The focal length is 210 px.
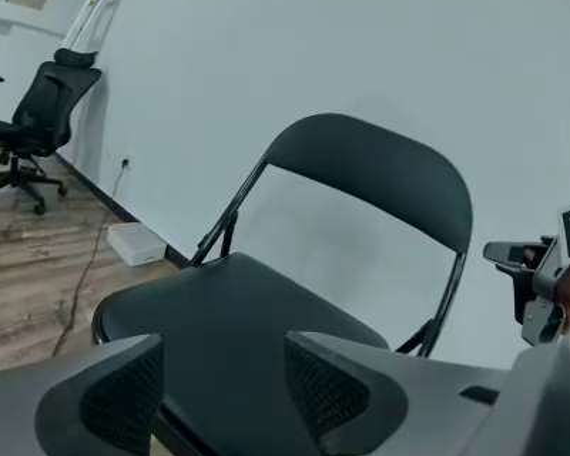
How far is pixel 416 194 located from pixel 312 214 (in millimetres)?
365

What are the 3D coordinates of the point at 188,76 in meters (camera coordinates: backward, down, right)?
(-0.825, -0.735, -0.416)

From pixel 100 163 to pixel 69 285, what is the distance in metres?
1.077

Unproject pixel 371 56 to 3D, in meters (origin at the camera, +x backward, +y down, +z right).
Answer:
(-0.609, -0.554, 0.313)

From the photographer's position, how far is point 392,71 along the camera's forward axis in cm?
59.9

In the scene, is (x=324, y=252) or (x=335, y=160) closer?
(x=335, y=160)

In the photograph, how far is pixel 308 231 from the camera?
2.421ft

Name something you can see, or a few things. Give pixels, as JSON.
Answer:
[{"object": "office chair", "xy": [33, 126]}]

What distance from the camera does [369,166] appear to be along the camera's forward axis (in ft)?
1.397

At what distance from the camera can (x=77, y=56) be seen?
2.677 feet

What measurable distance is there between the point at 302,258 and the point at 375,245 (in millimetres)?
237

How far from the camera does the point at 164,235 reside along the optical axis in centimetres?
96.8

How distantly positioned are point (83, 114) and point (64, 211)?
3.451 feet

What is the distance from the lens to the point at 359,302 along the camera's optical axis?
70.2 cm

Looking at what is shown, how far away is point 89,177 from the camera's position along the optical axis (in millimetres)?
1210

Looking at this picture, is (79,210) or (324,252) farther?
(79,210)

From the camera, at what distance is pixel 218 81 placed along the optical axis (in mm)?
783

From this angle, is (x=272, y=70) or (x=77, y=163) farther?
(x=77, y=163)
